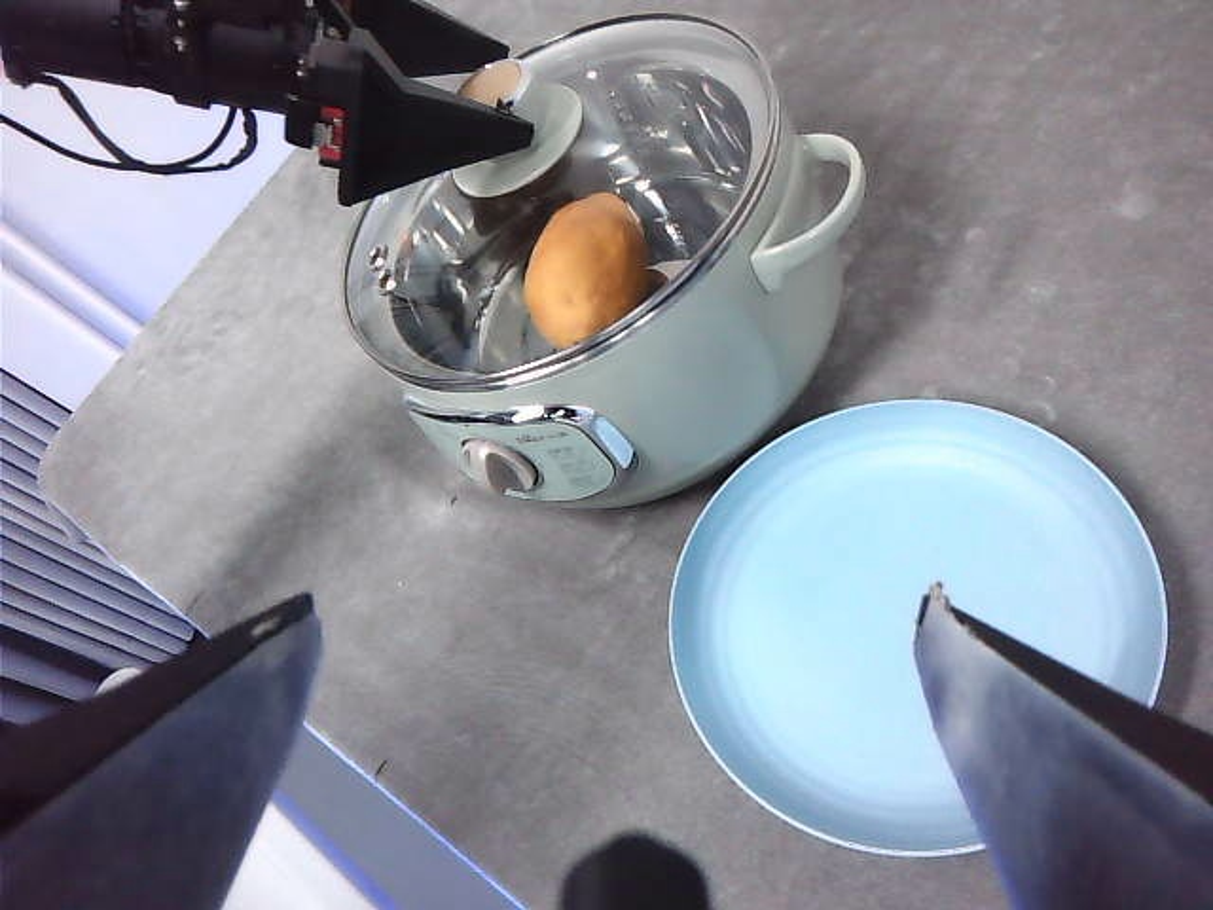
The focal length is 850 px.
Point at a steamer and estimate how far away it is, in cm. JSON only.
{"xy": [626, 419], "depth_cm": 38.8}
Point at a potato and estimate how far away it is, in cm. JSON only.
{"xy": [586, 268], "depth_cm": 43.5}
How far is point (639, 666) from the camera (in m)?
0.42
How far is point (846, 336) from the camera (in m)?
0.47
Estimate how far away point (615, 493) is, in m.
0.43
